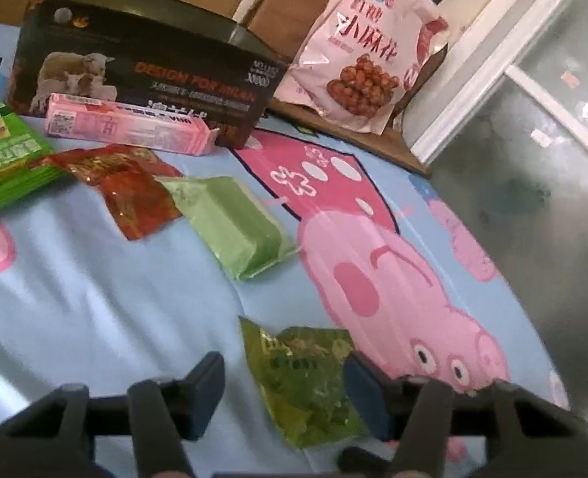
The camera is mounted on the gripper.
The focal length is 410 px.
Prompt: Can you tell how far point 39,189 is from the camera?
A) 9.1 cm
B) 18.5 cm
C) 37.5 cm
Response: B)

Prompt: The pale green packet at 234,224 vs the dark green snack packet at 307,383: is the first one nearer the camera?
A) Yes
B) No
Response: B)

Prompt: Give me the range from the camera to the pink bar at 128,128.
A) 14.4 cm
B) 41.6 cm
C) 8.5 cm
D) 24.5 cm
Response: D)

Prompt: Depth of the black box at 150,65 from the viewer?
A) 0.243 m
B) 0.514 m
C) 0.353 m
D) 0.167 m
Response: A)

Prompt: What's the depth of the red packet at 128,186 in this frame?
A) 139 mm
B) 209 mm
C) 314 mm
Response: B)

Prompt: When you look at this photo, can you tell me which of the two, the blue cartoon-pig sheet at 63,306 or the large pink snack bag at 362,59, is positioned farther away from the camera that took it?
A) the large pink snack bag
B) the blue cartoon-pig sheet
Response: A)

